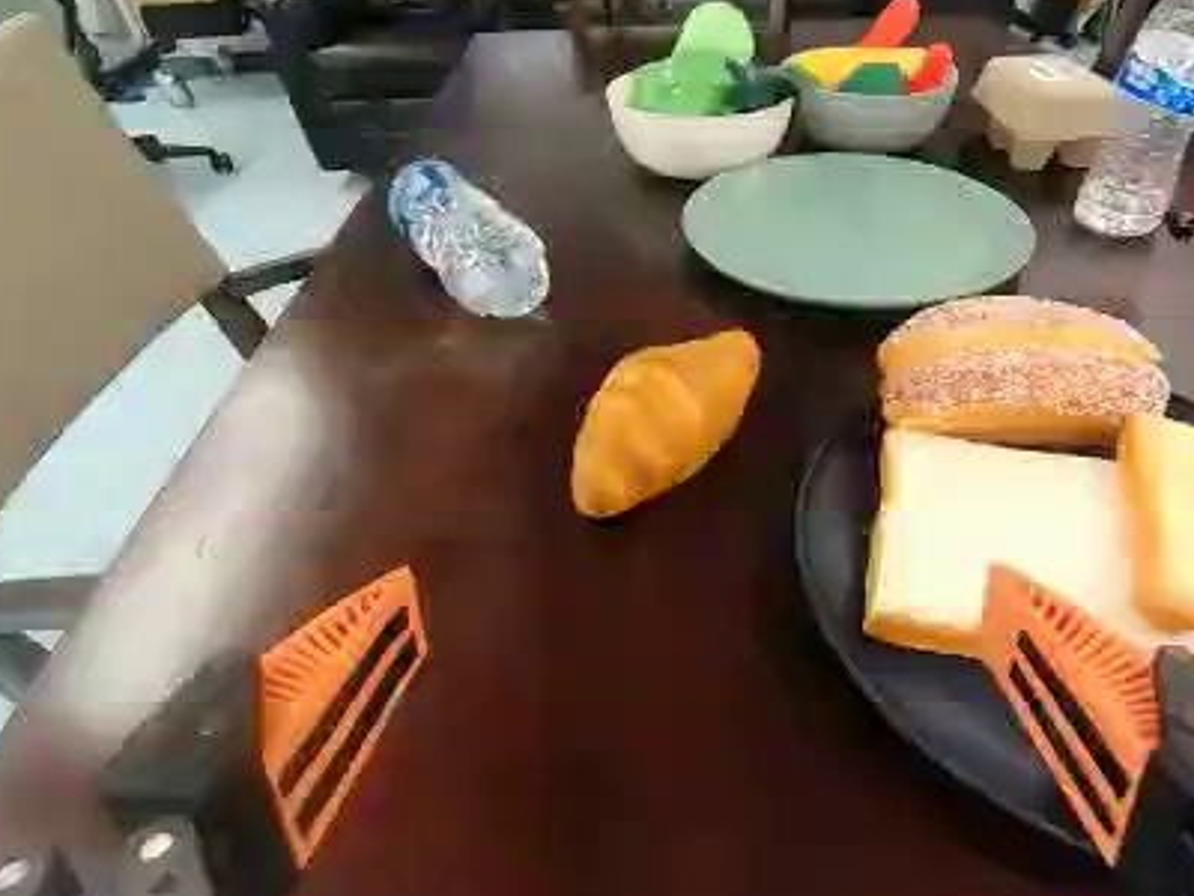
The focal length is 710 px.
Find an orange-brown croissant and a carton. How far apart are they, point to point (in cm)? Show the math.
Orange-brown croissant: pixel (664, 422), depth ≈ 32.1 cm
Carton: pixel (1049, 109), depth ≈ 60.4 cm
Difference across the image ≈ 41.7 cm
Depth difference = 60.4 − 32.1 = 28.3 cm
Distance = √(difference across the image² + depth difference²) = √(41.7² + 28.3²) = 50.4 cm
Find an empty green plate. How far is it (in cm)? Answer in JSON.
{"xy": [855, 228], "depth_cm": 53.3}
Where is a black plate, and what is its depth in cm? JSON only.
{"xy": [959, 730], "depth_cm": 23.9}
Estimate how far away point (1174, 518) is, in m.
0.266
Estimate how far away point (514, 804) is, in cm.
22.9
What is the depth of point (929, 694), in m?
0.250
